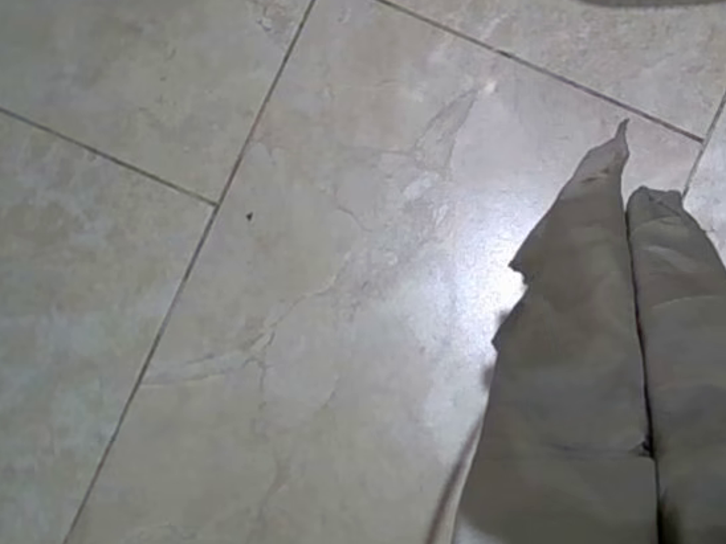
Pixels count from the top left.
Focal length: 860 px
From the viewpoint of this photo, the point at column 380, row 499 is 71 centimetres away.
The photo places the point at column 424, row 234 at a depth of 71 centimetres.
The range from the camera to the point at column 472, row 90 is 70 centimetres.
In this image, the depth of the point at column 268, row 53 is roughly 73 centimetres.
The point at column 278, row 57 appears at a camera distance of 73 centimetres.
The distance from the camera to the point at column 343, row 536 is 72 centimetres.
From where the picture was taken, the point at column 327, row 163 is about 72 centimetres away.
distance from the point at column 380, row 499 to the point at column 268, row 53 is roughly 37 centimetres
